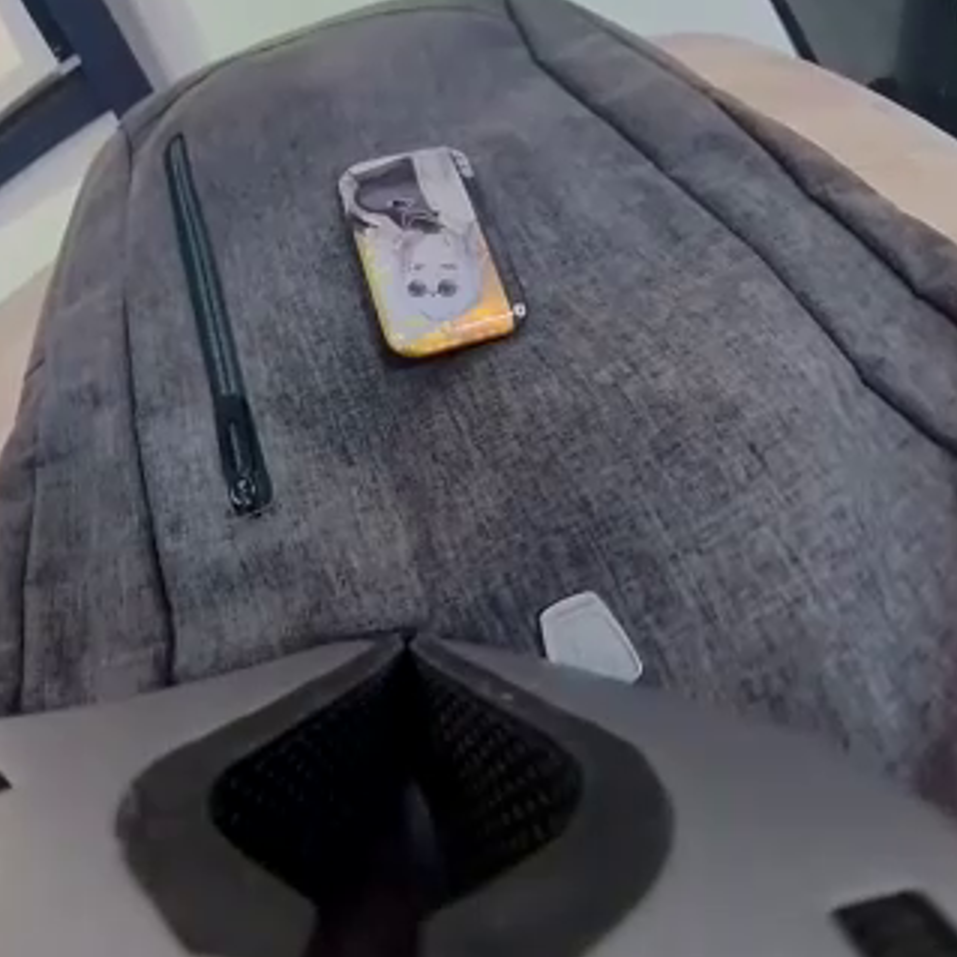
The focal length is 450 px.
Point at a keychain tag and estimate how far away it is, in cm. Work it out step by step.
Pixel: (433, 262)
Edge pixels: (364, 270), (484, 233)
Apparent span = √((484 - 364)² + (270 - 233)²) = 126 px
Actual span ≈ 3.9 cm
Distance = focal length × actual span / apparent span = 450 × 3.9 / 126 = 13.9 cm
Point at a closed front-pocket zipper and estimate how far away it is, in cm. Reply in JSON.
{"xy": [208, 331], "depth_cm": 14.6}
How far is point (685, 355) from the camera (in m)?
0.105
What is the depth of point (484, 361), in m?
0.127
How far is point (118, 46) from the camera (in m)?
0.455
